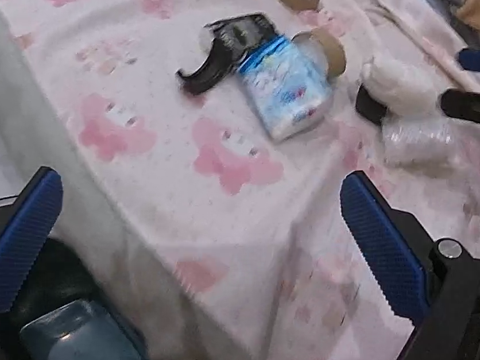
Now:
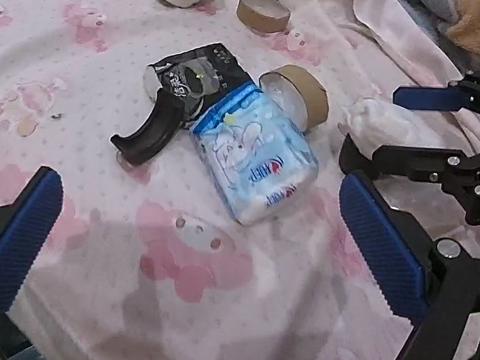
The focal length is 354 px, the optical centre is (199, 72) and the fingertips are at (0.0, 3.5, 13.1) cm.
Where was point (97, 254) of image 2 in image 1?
[160, 155]
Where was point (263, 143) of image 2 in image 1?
[291, 75]
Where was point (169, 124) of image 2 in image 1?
[220, 67]
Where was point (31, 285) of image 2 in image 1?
[103, 182]
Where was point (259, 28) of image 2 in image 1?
[294, 7]
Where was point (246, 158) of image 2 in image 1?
[278, 87]
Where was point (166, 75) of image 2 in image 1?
[219, 32]
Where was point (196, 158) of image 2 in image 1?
[240, 92]
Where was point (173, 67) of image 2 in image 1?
[224, 26]
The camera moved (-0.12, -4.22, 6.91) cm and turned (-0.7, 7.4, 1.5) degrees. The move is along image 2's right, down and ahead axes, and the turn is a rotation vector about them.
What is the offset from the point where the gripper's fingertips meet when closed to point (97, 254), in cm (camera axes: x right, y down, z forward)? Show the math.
Match in image 1: (160, 155)
Lens distortion: too large to triangulate
Depth by eye ≈ 16.9 cm
Right of the camera ≈ -5.5 cm
Down from the camera ≈ 9.9 cm
Offset = (right, down, depth) − fingertips = (-5.5, 9.9, 16.9) − (0.0, 3.5, 13.1) = (-5.5, 6.4, 3.8) cm
Between the fingers? no
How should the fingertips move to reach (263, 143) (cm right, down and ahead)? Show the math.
Match in image 1: (291, 75)
Lens distortion: small
Corrected for the turn = (291, 75) rotated by (0.7, -7.4, -1.5) degrees = (244, 69)
Parallax in y = 69 − 143 = -74 px
Pixels from centre = 69 − 72 = -3 px
Depth = (focal length × move down − pixels from centre × move ahead) / parallax = (354 × (-4.22) − (-3) × 6.91) / (-74) = (-1493.88 − (-20.73)) / (-74) = -1473.15 / (-74) = 19.9 cm
Right of the camera = (x − centre x) × depth / focal length = (263 − 199) × 19.9 / 354 = 3.6 cm
Down from the camera = (y − centre y) × depth / focal length = (143 − 72) × 19.9 / 354 = 4.0 cm
Offset = (right, down, depth) − fingertips = (3.6, 4.0, 19.9) − (0.0, 3.5, 13.1) = (3.6, 0.5, 6.8) cm
Between the fingers? no
